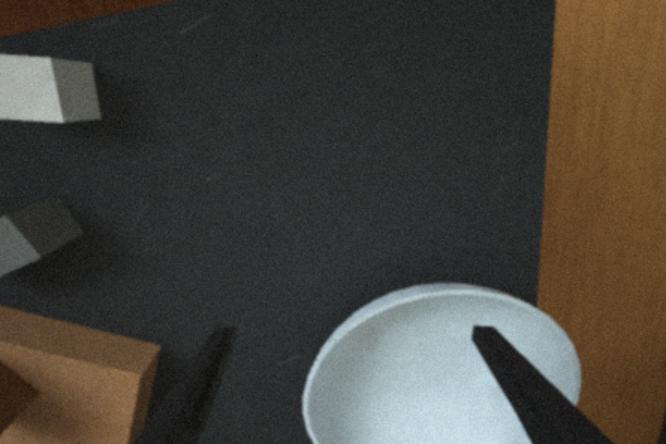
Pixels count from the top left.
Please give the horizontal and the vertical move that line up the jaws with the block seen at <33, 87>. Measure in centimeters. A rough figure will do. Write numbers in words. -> Left fifteen centimetres; up nine centimetres.
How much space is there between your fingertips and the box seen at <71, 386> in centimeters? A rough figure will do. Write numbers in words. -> Twenty-three centimetres.
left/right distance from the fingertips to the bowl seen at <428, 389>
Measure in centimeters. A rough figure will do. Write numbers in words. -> Right seven centimetres.
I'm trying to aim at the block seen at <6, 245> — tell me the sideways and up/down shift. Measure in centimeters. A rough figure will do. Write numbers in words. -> Left nineteen centimetres; up one centimetre.
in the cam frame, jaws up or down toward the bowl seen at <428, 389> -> Down.
